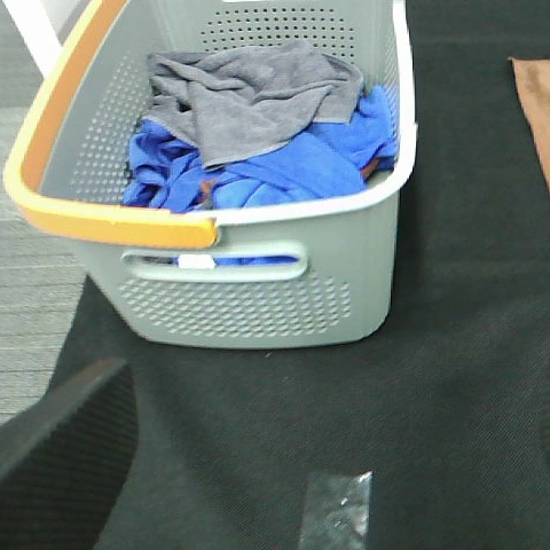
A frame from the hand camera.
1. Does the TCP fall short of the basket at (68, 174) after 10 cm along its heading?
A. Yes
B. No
A
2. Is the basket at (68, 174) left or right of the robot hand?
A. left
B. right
A
